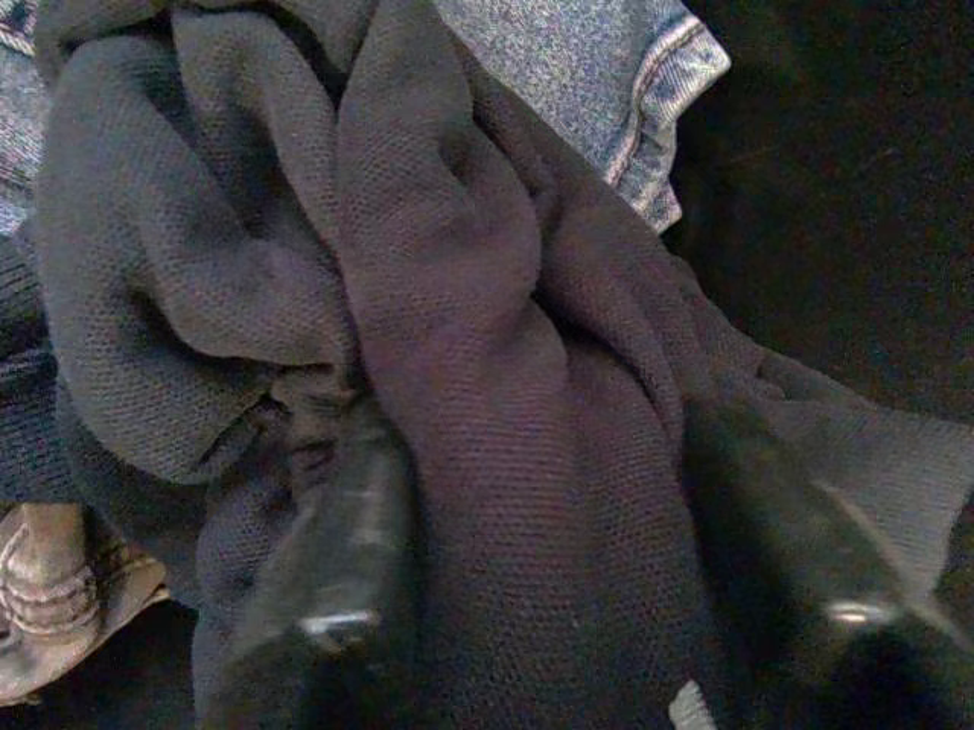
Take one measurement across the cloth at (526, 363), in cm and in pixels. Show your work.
Real size ≈ 13.4 cm
Edges: (59, 360), (800, 366)
Size in pixels = √((800 - 59)² + (366 - 360)²) = 741 px
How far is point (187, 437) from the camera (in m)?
0.085
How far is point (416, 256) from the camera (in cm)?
7.8
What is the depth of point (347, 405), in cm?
8.8
